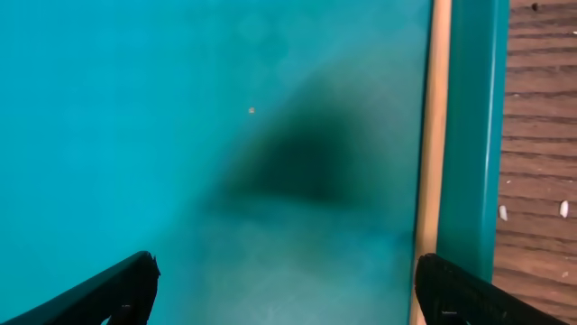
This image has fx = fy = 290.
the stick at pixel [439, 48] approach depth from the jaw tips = 42 mm.
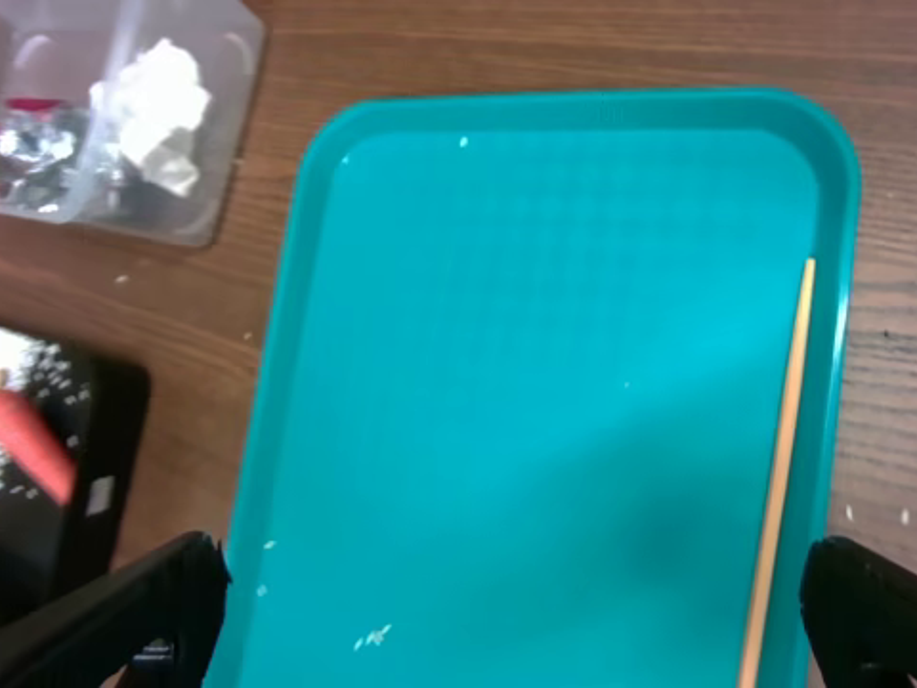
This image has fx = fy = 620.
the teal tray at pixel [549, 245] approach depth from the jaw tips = 243 mm.
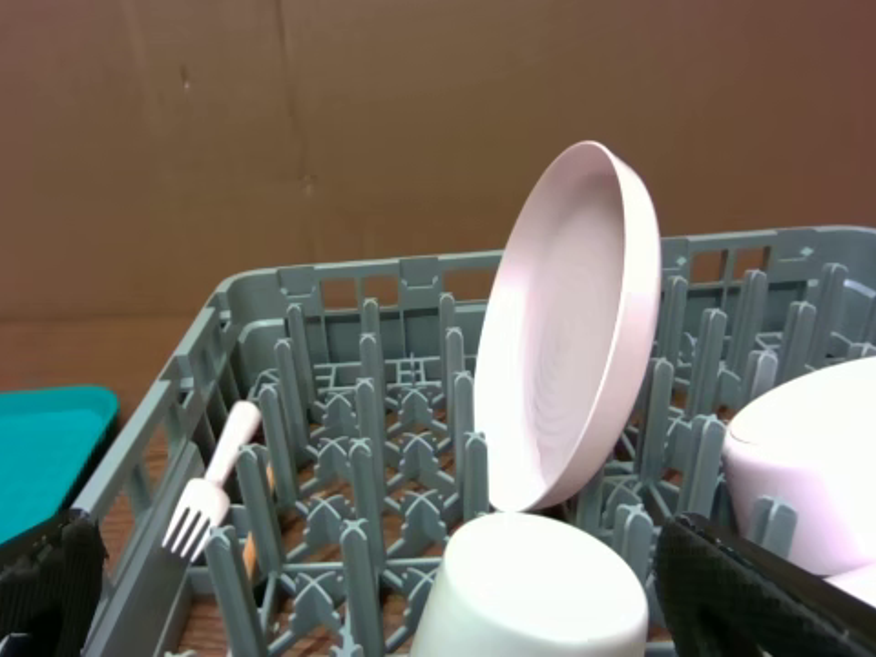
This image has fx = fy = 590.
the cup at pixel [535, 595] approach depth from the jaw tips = 41 mm.
